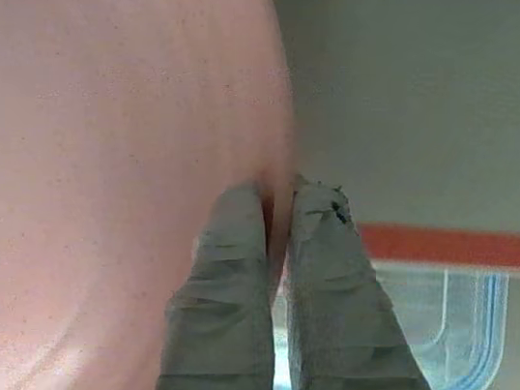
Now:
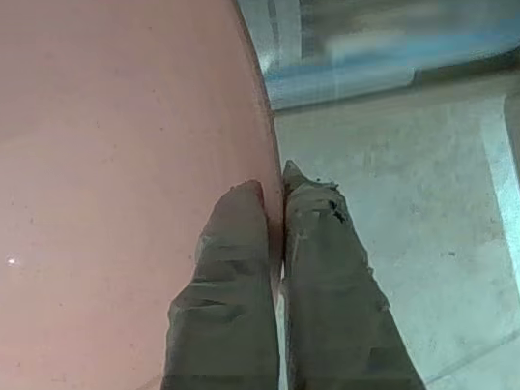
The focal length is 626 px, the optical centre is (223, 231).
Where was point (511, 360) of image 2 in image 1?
out of view
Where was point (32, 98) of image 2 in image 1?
out of view
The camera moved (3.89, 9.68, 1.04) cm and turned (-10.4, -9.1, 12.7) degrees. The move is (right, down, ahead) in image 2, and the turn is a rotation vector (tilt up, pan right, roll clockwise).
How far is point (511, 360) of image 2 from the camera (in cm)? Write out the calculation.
Same point in image 1: out of view, so can't triangulate
Estimated depth ~ 62.9 cm
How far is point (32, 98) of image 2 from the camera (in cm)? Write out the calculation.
Same point in image 1: out of view, so can't triangulate
Estimated depth ~ 17.7 cm
